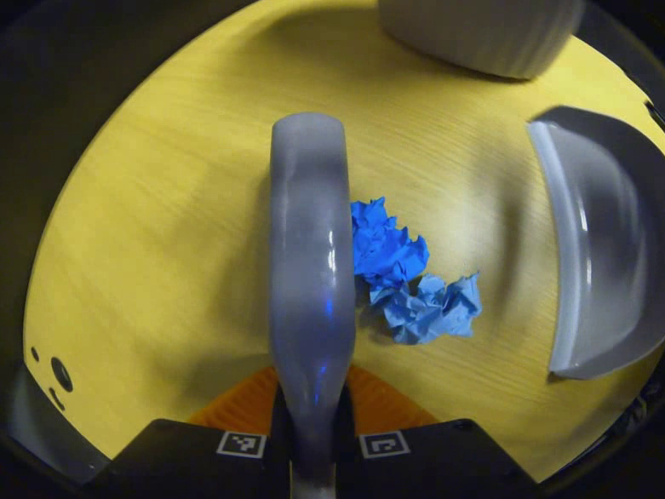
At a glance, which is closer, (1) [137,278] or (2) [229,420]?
(2) [229,420]

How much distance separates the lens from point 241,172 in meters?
0.166

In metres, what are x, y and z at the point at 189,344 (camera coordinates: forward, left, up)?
(0.153, 0.093, -0.073)

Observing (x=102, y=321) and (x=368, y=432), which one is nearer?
(x=368, y=432)

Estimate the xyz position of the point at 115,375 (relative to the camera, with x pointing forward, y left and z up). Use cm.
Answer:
(15.2, 18.1, -12.6)

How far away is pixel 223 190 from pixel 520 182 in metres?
0.205

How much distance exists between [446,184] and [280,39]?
222 millimetres

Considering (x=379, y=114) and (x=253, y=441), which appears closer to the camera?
(x=253, y=441)

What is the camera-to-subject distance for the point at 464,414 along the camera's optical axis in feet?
0.445

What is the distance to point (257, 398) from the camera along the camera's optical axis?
9.9 centimetres

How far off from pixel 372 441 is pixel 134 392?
20.4 cm

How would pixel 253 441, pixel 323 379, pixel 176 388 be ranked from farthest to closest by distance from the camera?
pixel 176 388
pixel 323 379
pixel 253 441

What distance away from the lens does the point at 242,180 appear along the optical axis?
0.165 meters

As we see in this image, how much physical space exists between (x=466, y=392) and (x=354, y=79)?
0.265 m

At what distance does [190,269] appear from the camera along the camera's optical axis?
0.520 ft

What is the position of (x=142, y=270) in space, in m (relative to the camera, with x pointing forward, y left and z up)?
(0.161, 0.136, -0.018)

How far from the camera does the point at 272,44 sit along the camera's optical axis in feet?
0.607

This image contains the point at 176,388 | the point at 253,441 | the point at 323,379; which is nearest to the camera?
the point at 253,441

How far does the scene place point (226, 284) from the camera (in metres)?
0.156

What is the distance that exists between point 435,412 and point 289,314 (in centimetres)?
13.1

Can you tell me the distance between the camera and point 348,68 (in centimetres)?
17.5

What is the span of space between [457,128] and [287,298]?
0.570 feet

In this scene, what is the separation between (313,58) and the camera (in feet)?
0.586
